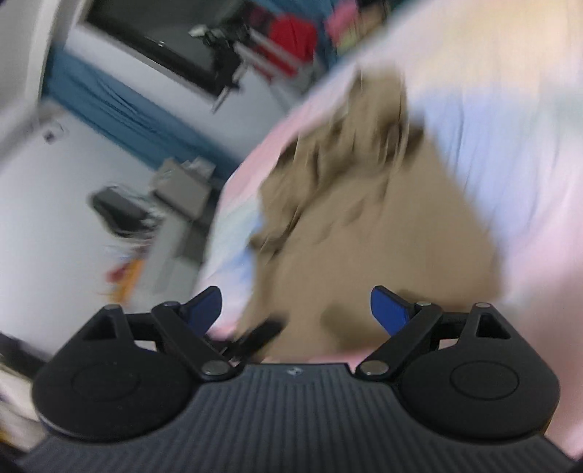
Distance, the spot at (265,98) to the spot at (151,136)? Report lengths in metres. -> 0.90
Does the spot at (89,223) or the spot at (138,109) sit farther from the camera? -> spot at (138,109)
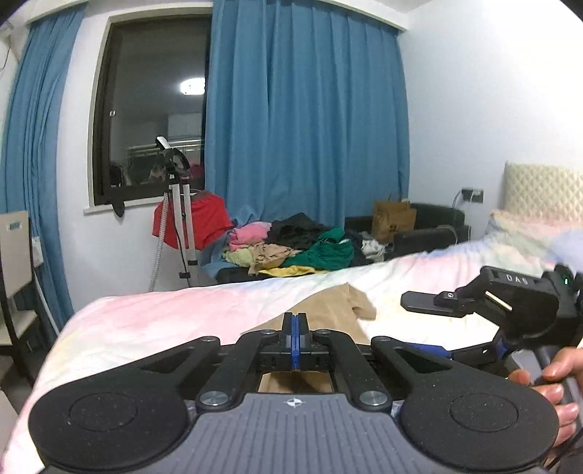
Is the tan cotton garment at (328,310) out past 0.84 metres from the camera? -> no
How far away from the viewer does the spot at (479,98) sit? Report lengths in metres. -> 1.28
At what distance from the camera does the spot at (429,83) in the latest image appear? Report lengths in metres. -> 1.62
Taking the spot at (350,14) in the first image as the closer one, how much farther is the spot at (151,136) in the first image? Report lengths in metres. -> 0.72
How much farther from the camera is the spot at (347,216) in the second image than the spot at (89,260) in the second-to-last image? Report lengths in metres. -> 0.67
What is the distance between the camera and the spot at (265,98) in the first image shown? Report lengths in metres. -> 1.63
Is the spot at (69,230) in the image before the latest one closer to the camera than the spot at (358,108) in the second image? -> yes
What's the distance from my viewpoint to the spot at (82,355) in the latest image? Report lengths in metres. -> 0.33
